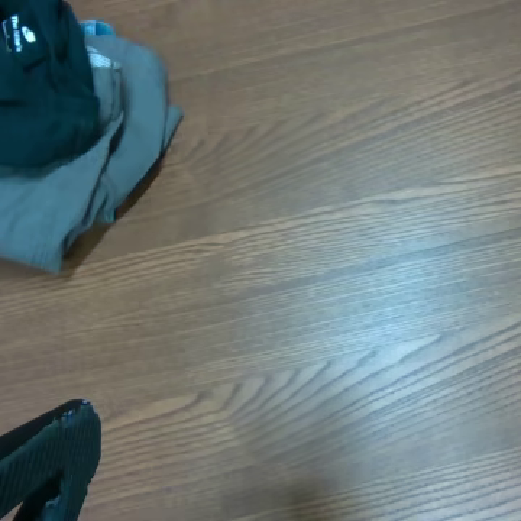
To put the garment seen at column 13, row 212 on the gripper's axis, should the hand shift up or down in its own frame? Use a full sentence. In the end effector's frame, the vertical direction toward the garment seen at column 13, row 212 is down.
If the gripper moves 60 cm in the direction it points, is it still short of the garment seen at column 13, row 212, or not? No.
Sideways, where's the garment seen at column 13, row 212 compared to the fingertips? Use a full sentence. The left/right gap between the gripper fingers and the garment seen at column 13, row 212 measures 28.9 cm left.
